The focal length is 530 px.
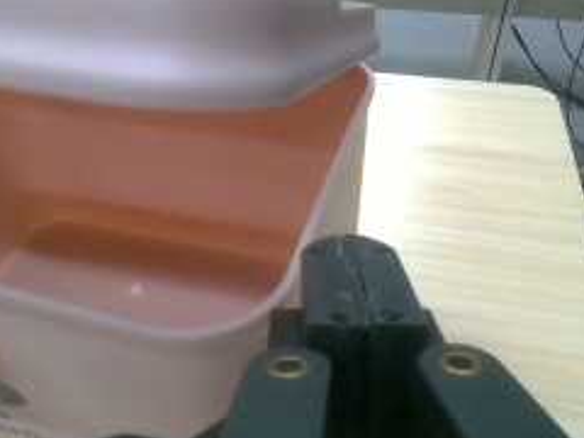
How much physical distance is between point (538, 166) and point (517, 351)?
0.173 meters

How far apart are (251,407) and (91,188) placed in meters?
0.295

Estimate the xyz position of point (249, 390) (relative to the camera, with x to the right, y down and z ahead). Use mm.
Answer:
(-5, 21, 64)

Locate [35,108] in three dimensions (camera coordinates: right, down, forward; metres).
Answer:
(-0.142, -0.061, 0.296)

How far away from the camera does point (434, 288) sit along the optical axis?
11.62 inches

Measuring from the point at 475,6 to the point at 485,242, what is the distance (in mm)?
1351

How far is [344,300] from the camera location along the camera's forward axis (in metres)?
0.084

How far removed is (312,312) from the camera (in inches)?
3.13

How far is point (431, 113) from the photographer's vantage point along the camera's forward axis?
1.468 ft

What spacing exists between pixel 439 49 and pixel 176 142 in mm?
1979

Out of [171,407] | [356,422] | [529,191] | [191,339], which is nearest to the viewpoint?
[356,422]

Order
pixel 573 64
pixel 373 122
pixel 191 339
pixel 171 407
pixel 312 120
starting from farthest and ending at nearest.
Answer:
pixel 573 64, pixel 373 122, pixel 312 120, pixel 171 407, pixel 191 339

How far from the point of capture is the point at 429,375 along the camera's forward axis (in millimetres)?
66

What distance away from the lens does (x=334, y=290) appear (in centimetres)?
8.8

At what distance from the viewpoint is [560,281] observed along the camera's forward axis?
296 mm

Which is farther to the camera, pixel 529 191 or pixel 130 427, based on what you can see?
pixel 529 191

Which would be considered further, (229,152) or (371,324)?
(229,152)

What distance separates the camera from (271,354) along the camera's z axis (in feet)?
0.236

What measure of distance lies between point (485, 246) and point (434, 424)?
0.907 ft

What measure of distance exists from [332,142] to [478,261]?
0.398ft

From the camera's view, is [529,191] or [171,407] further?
[529,191]

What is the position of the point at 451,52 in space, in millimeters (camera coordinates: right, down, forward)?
(607, -632, 2032)

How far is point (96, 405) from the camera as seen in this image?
0.162 meters
